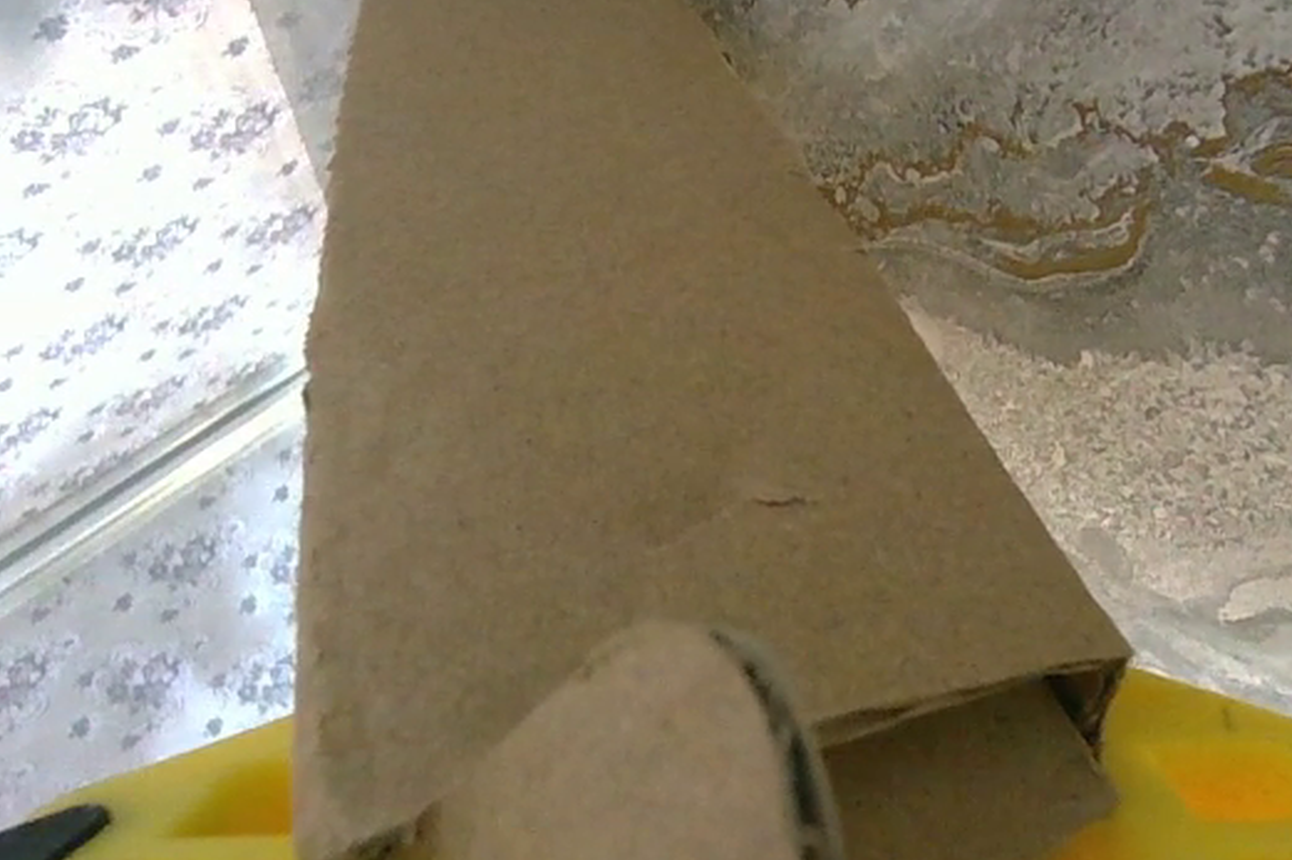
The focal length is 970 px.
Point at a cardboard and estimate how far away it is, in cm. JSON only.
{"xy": [626, 387], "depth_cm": 8.3}
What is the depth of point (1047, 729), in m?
0.068
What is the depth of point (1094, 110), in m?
0.128
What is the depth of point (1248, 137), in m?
0.114
